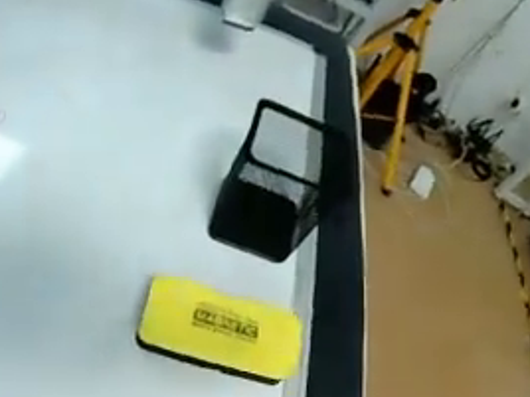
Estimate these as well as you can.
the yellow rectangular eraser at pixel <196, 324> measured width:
5.1cm.
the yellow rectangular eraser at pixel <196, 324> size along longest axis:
10.8cm.
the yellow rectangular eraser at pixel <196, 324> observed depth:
26.3cm.
